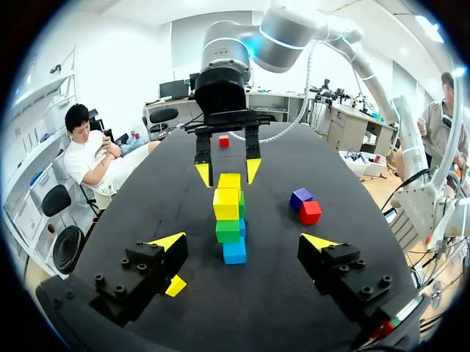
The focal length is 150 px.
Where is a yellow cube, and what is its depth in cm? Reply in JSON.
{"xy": [225, 197], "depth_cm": 19.3}
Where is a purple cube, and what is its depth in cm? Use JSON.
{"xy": [301, 196], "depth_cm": 27.4}
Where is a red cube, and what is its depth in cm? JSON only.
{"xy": [311, 210], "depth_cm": 24.5}
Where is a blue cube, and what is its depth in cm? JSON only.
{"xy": [233, 251], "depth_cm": 19.2}
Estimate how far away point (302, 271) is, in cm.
18.7
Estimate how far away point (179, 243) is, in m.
0.09
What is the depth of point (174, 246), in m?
0.08
